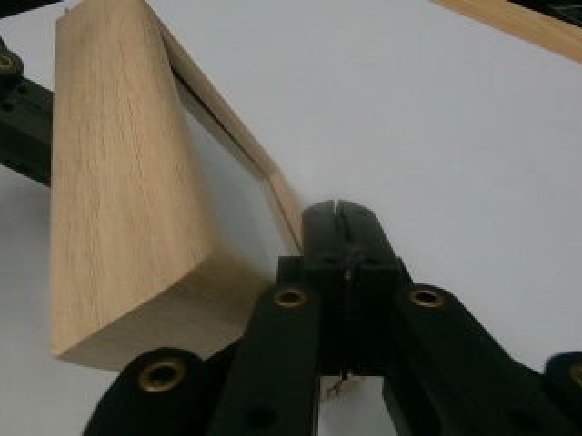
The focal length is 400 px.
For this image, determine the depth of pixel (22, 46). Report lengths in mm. 344 millimeters or so.
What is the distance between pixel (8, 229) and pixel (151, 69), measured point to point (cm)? ~19.0 centimeters
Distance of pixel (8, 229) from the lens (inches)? It's 8.7 inches away.
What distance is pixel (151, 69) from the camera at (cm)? Roughly 8.6 centimeters from the viewpoint.
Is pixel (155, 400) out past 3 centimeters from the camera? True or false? true
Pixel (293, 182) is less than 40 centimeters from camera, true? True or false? true
